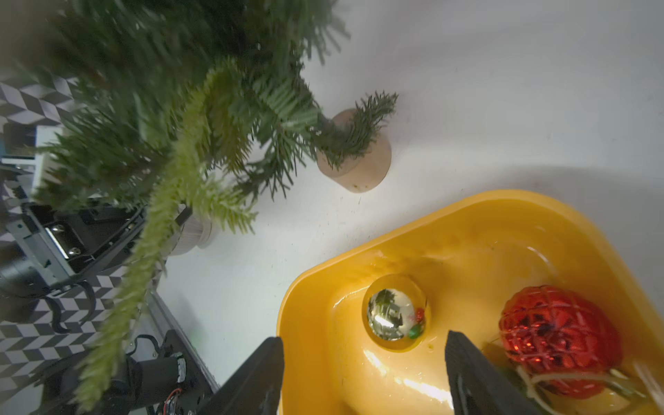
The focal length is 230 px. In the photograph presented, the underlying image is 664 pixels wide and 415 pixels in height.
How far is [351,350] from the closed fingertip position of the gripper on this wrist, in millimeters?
154

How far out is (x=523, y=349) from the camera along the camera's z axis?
0.136 m

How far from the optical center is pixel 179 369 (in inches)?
14.23

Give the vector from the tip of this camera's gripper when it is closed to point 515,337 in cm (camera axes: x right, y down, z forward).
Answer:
(10.2, 1.9, 4.6)

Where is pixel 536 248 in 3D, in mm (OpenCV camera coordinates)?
(146, 24, 172)

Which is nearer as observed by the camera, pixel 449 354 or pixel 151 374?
pixel 449 354

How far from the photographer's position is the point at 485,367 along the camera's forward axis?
2.73 inches

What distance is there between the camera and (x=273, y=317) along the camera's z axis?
29.6 centimetres

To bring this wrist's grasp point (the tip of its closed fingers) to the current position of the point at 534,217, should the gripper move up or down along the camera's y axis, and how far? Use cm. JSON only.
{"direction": "up", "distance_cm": 4.9}

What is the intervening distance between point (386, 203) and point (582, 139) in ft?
0.525

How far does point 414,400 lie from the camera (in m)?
0.188

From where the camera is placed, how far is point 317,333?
0.235m

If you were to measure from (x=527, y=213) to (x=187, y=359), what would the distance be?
46.8 cm

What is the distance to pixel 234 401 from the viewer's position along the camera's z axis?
63 millimetres

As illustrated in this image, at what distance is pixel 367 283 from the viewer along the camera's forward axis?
0.235 m

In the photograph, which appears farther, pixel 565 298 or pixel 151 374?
pixel 151 374

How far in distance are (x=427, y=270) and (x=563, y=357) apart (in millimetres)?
98

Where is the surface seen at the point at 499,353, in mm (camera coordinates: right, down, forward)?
(116, 95, 168)

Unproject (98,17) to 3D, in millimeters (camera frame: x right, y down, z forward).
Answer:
(-82, -62, 79)

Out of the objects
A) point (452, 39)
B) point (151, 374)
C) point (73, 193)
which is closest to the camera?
point (73, 193)

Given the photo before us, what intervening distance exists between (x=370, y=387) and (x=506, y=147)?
23.3 centimetres

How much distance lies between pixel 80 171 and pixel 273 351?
0.116 m

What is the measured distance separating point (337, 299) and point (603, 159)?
24.2cm

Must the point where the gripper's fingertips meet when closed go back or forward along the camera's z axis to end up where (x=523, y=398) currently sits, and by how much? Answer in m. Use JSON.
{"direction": "back", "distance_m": 0.035}

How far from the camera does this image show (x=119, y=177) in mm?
114

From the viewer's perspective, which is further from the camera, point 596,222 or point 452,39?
point 452,39

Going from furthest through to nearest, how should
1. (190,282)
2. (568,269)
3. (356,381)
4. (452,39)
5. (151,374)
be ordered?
1. (190,282)
2. (151,374)
3. (452,39)
4. (356,381)
5. (568,269)
